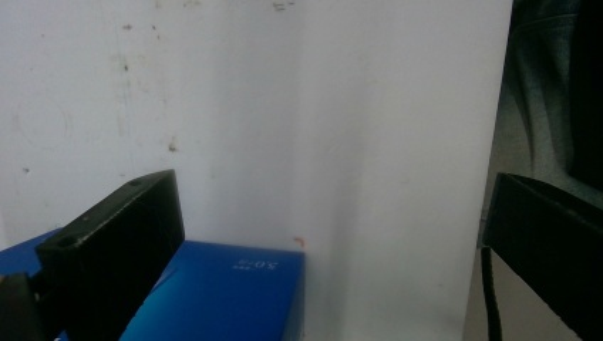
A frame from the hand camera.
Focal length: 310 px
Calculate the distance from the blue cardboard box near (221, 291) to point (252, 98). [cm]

Somewhere around 14.7 centimetres.

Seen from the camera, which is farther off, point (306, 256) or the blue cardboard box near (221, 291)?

Probably point (306, 256).

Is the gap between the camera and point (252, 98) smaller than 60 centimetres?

Yes.

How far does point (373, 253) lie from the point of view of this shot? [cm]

Around 26.4 centimetres.

